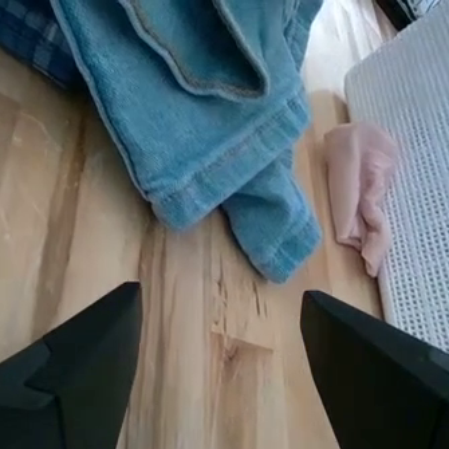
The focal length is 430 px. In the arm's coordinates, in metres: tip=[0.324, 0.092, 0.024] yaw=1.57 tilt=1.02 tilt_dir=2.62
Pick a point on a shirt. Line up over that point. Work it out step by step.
Shirt: pixel (196, 93)
Going straight down, the gripper lands at: (130, 347)
Error right in the picture ~ -0.002 m
Error up in the picture ~ 0.080 m
Picture right, in the arm's axes = (cos(yaw), sin(yaw)) = (cos(1.57), sin(1.57)) = (0.001, 1.000)
Picture up, in the arm's axes = (-sin(yaw), cos(yaw)) = (-1.000, 0.001)
Move = error right * picture right + error up * picture up = -0.002 * (0.001, 1.000) + 0.080 * (-1.000, 0.001) = (-0.080, -0.002) m
Target = tip + move = (0.324, 0.092) + (-0.080, -0.002) = (0.244, 0.090) m
Distance to move = sqrt((-0.080)**2 + (-0.002)**2) = 0.080 m
Already lined up (within 0.02 m)? 0.080 >= 0.02, so no
